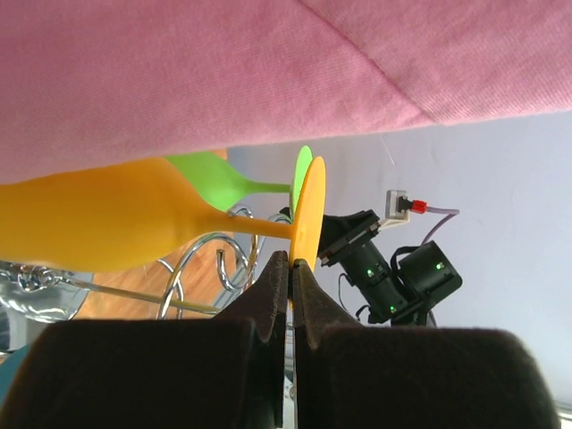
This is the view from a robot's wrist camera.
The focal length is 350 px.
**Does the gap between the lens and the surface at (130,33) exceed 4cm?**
yes

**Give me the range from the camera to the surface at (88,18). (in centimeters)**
around 9cm

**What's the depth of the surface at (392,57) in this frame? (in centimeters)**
around 8cm

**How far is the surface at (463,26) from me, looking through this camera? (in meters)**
around 0.08m

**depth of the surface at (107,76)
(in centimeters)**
around 9cm

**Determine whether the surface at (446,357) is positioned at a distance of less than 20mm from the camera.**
no

